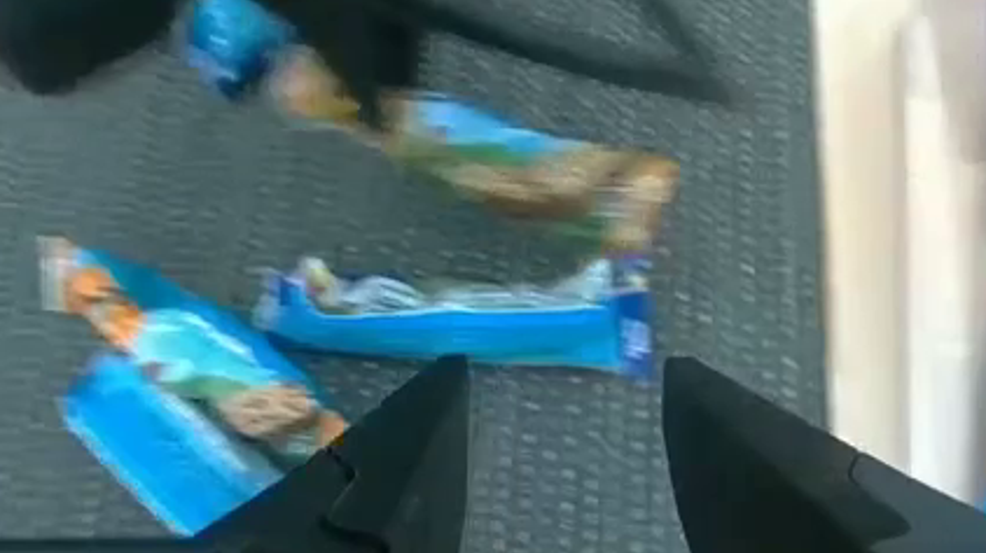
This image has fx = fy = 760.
Along the gripper's pointing direction, would the bar at x=494, y=157 lie beyond a 11 inches advance?
Answer: no
